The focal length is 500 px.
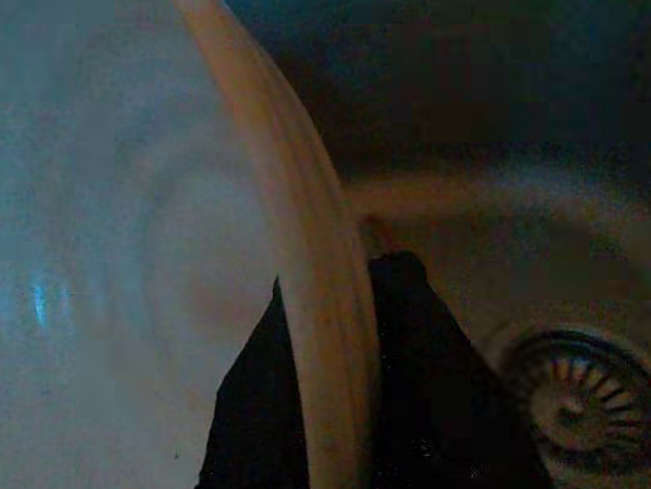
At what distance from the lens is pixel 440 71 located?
29.5 cm

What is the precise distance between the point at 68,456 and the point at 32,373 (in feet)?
0.091

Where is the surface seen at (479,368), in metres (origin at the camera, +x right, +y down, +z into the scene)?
(0.019, 0.016, 0.063)

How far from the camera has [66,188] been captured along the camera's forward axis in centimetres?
13.7

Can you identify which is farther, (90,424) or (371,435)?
(90,424)

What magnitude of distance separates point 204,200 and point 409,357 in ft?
0.237

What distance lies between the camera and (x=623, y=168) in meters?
0.299

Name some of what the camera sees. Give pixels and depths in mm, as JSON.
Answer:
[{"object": "drain", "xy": [588, 405], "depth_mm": 286}]

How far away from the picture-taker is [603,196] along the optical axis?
315 millimetres

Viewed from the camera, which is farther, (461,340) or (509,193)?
(509,193)

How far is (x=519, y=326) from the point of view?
307 millimetres

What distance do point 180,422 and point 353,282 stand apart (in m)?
0.099

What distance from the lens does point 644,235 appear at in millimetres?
303

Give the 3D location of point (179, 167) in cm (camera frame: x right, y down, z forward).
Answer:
(-3.6, -1.9, 11.9)

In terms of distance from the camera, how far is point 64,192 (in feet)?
0.453

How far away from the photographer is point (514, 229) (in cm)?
33.7

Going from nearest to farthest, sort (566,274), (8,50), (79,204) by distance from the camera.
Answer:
(8,50)
(79,204)
(566,274)

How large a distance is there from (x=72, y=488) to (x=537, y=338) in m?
0.258
